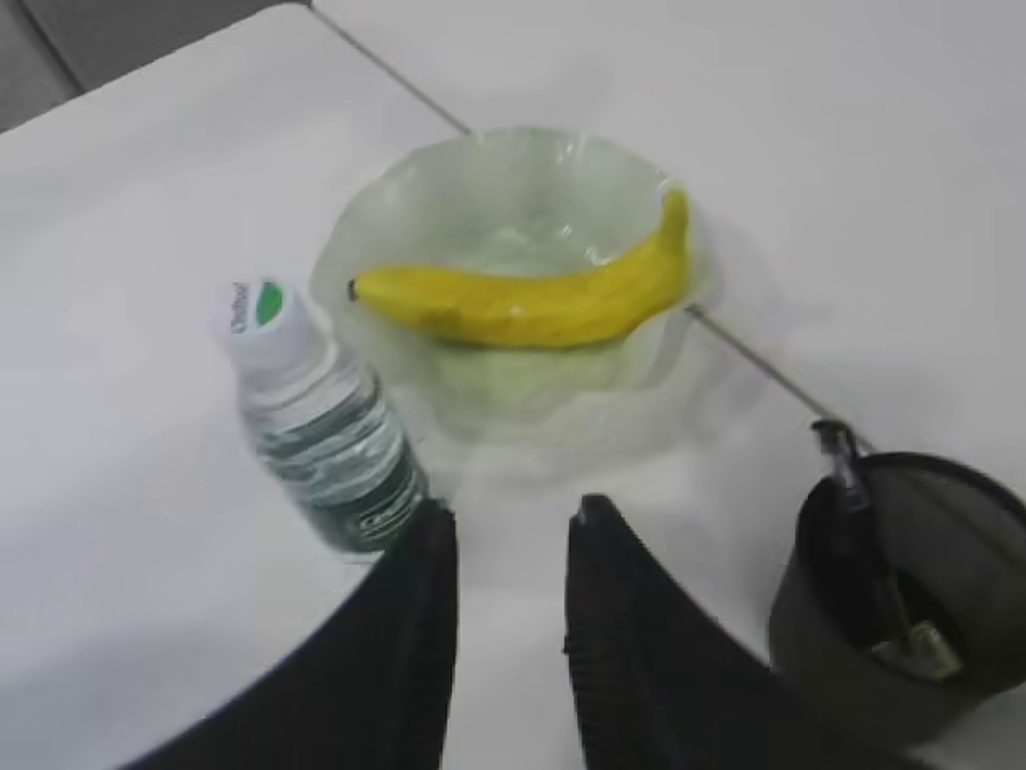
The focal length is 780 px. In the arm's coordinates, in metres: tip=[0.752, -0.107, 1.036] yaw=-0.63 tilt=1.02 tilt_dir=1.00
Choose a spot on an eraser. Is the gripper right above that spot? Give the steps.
Eraser: at (917, 647)
Where the gripper would land: (563, 748)
Error right in the image ≈ 0.149 m
Error up in the image ≈ 0.030 m
Image right, in the arm's axes = (cos(yaw), sin(yaw)) = (cos(-0.63), sin(-0.63)) = (0.808, -0.589)
Image up, in the arm's axes = (-sin(yaw), cos(yaw)) = (0.589, 0.808)
Move = error right × image right + error up × image up = 0.149 × (0.808, -0.589) + 0.030 × (0.589, 0.808) = (0.138, -0.064) m
Goal = tip + move = (0.752, -0.107) + (0.138, -0.064) = (0.890, -0.171) m
Length of the move = √(0.138² + (-0.064)²) = 0.152 m
Lined up (within 0.02 m)? 0.152 ≥ 0.02, so no
